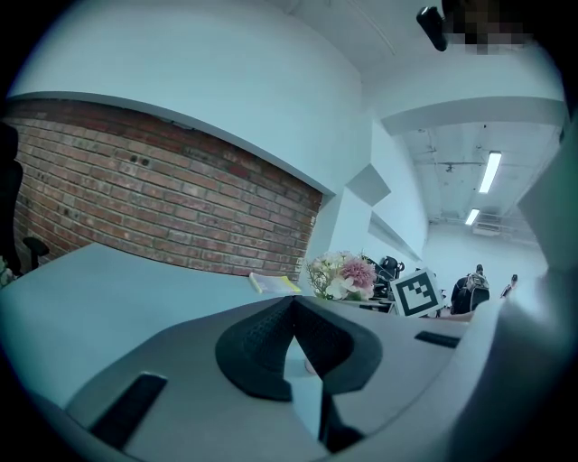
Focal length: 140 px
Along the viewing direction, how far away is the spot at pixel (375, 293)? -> 977 millimeters
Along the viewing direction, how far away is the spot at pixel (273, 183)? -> 780 millimeters
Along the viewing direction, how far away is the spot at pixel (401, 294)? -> 158 millimeters
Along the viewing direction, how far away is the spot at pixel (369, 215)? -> 1035 millimeters
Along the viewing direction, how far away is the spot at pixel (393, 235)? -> 1718 millimeters
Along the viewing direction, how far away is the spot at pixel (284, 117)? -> 610 millimeters
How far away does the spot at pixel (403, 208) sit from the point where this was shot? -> 1647 millimeters
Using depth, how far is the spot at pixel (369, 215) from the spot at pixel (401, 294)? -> 1025 millimeters
